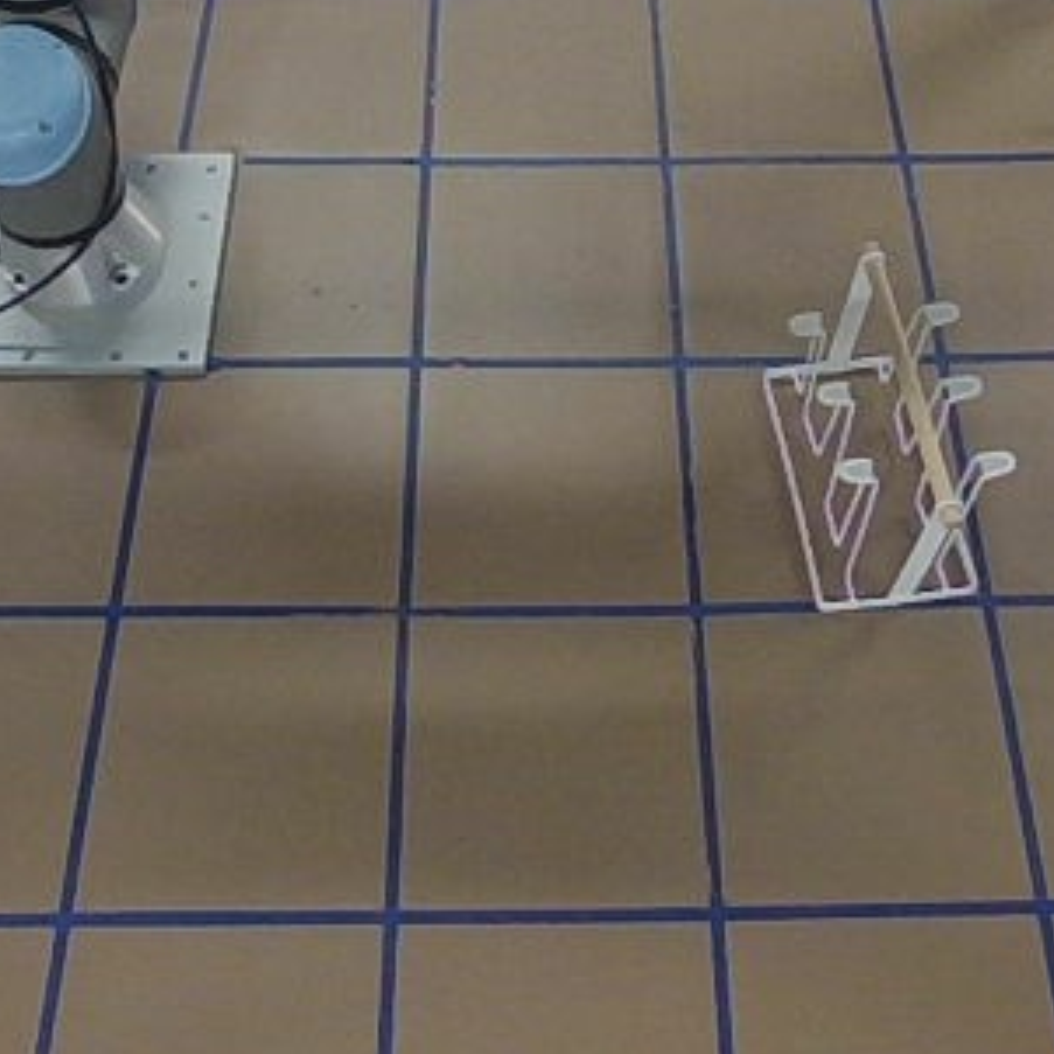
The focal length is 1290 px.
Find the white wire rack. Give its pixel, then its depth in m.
(884, 484), 1.117 m
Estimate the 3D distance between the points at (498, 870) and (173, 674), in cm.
30.4
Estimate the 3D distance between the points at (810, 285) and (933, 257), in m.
0.123
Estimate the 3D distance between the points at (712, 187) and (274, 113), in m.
0.453
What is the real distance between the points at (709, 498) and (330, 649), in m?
0.342
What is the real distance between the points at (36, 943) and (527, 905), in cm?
35.6
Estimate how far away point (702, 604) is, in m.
1.060
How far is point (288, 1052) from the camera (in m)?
0.903
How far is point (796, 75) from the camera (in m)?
1.353
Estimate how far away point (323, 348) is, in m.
1.189
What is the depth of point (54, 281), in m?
1.154
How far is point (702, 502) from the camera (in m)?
1.109
